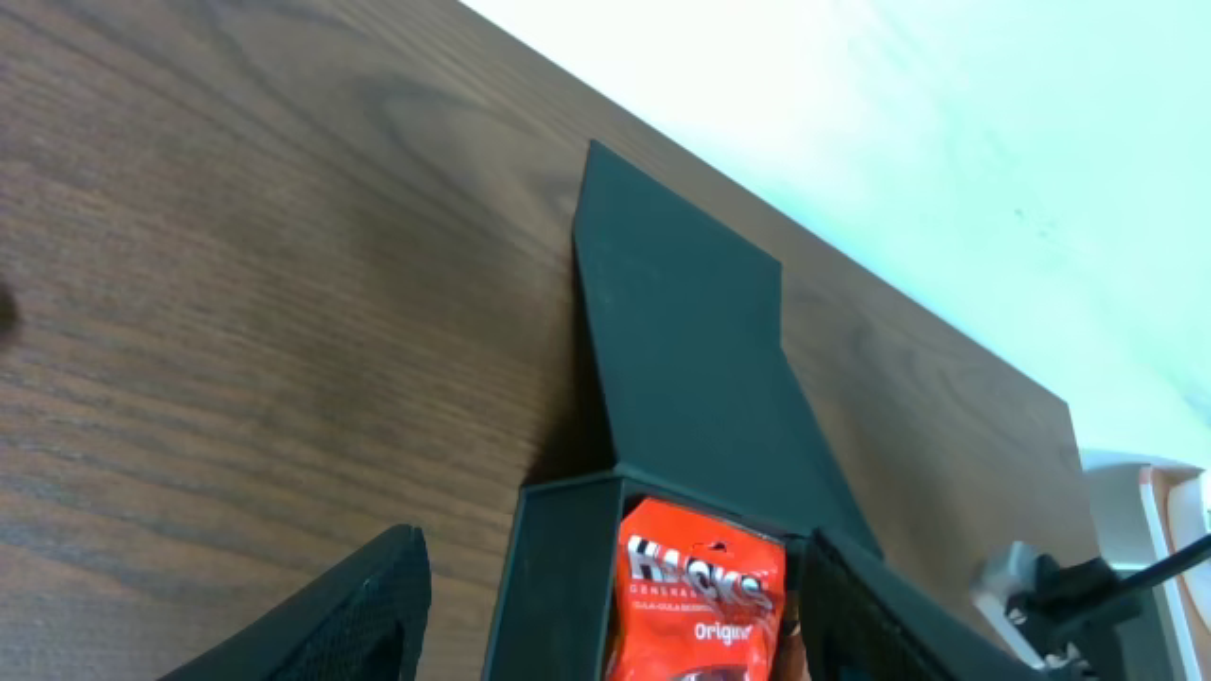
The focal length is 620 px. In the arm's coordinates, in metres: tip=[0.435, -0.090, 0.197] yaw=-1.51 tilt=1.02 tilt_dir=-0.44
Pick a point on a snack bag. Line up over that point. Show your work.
Snack bag: pixel (701, 568)
Going straight down, the gripper lands at: (287, 575)
Gap right in the image ≈ 0.166 m
Gap up in the image ≈ 0.007 m
Image right, in the arm's axes = (cos(yaw), sin(yaw)) = (cos(-1.51), sin(-1.51)) = (0.061, -0.998)
Image up, in the arm's axes = (-sin(yaw), cos(yaw)) = (0.998, 0.061)
Move = gap right × image right + gap up × image up = 0.166 × (0.061, -0.998) + 0.007 × (0.998, 0.061) = (0.017, -0.165) m
New position = tip + move = (0.435, -0.090) + (0.017, -0.165) = (0.452, -0.255) m
Distance to move = √(0.017² + (-0.165)²) = 0.166 m
Lined up already (within 0.02 m)? 0.166 ≥ 0.02, so no
